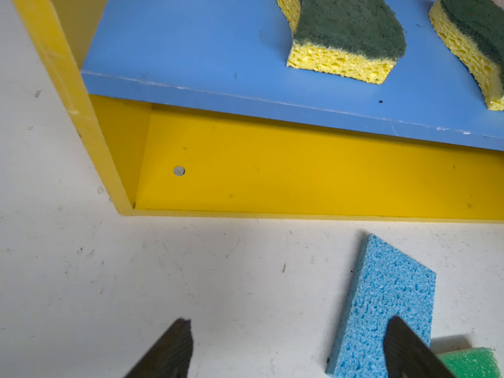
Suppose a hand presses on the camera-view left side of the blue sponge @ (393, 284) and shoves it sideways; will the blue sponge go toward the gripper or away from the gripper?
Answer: away from the gripper
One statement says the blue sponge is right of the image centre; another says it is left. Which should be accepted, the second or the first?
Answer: the first
